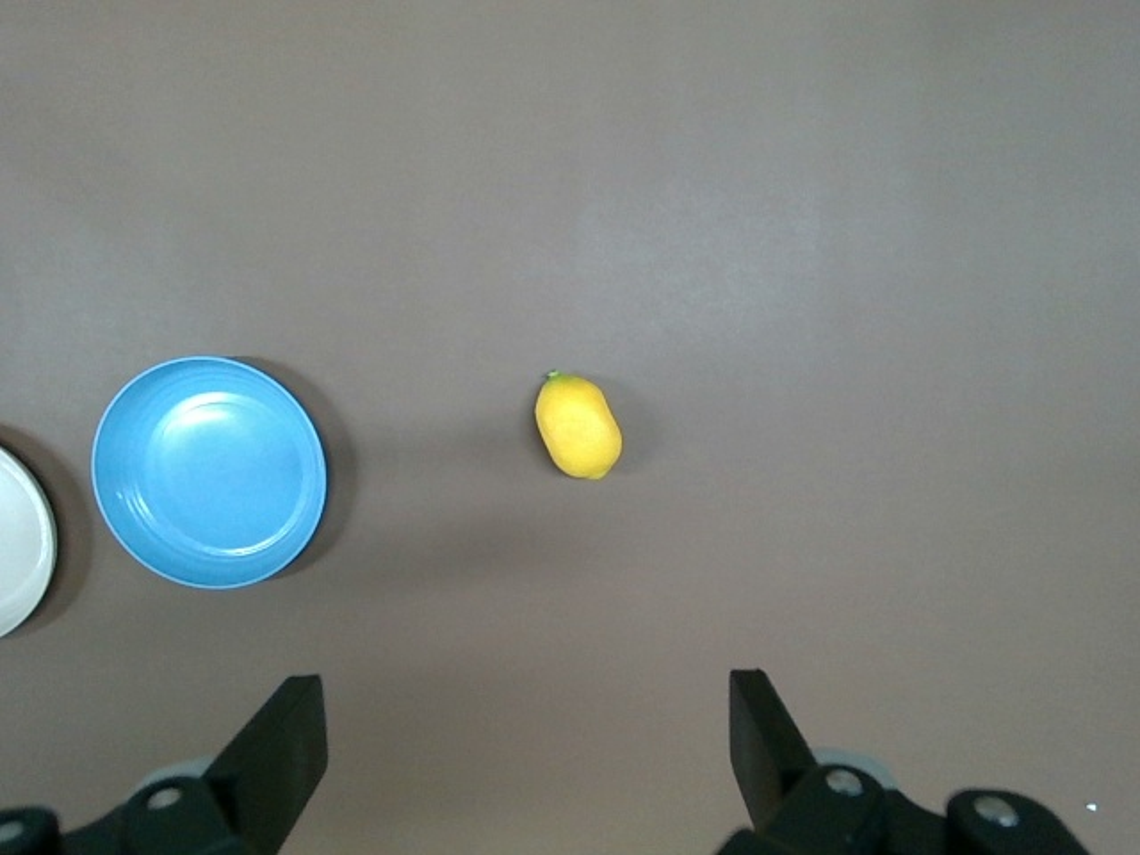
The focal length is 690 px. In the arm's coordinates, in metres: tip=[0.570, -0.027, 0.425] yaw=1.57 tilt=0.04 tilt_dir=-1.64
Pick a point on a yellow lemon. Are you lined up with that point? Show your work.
Yellow lemon: pixel (578, 424)
Spot straight below the gripper: (573, 453)
Offset right in the image ≈ 0.004 m
Offset up in the image ≈ 0.022 m
Image right, in the arm's axes = (cos(yaw), sin(yaw)) = (cos(1.57), sin(1.57)) = (0.001, 1.000)
Image up, in the arm's axes = (-sin(yaw), cos(yaw)) = (-1.000, 0.001)
Move = offset right × image right + offset up × image up = 0.004 × (0.001, 1.000) + 0.022 × (-1.000, 0.001) = (-0.022, 0.004) m
Target = tip + move = (0.570, -0.027) + (-0.022, 0.004) = (0.548, -0.023) m
Distance to move = √((-0.022)² + 0.004²) = 0.022 m
Lined up (within 0.02 m)? 0.022 ≥ 0.02, so no
